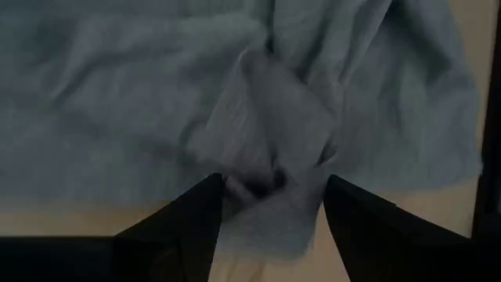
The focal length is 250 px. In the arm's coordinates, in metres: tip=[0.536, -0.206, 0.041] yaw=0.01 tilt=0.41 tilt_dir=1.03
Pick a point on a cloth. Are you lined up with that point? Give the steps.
Cloth: at (269, 157)
Spot straight below the gripper: (269, 184)
Offset right in the image ≈ -0.001 m
Offset up in the image ≈ 0.013 m
Image right, in the arm's axes = (cos(yaw), sin(yaw)) = (cos(0.01), sin(0.01)) = (1.000, 0.010)
Image up, in the arm's axes = (-sin(yaw), cos(yaw)) = (-0.010, 1.000)
Move = offset right × image right + offset up × image up = -0.001 × (1.000, 0.010) + 0.013 × (-0.010, 1.000) = (-0.001, 0.013) m
New position = tip + move = (0.536, -0.206) + (-0.001, 0.013) = (0.535, -0.193) m
Length of the move = √((-0.001)² + 0.013²) = 0.013 m
Lined up (within 0.02 m)? 0.013 < 0.02, so yes
